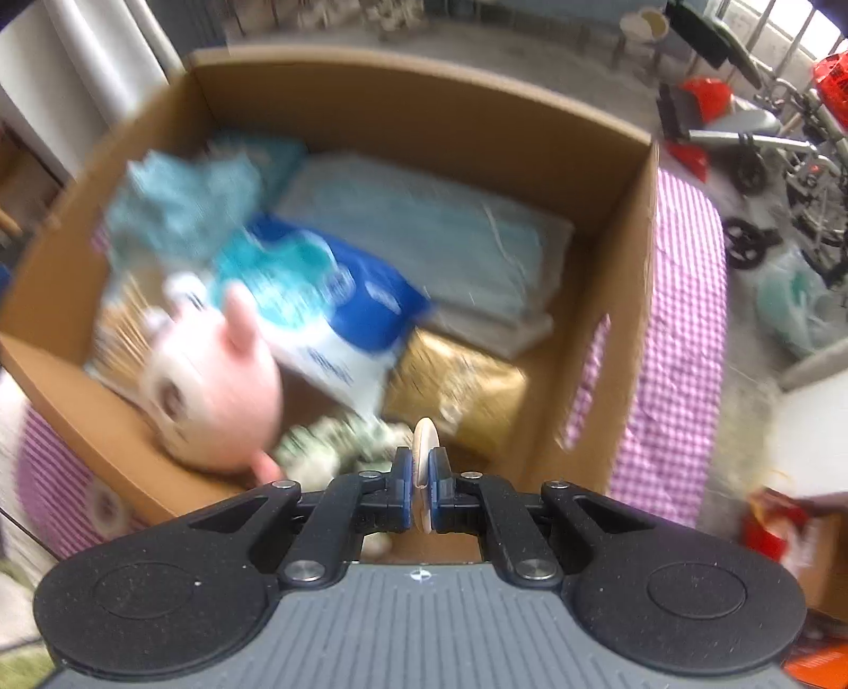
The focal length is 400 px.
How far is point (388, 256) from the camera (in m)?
0.26
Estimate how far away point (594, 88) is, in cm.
103.3
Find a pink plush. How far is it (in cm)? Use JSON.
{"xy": [223, 382], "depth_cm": 17.5}
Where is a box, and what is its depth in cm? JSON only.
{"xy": [414, 101], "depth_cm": 21.9}
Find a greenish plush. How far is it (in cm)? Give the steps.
Location: (339, 440)
Edges: (279, 466), (409, 426)
Span in the image = sqrt((409 - 279)^2 + (466 - 426)^2) = 136 px
Real span: about 7.5 cm
Depth = focal length * real span / span in the image = 400 * 7.5 / 136 = 22.1 cm
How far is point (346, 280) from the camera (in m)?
0.22
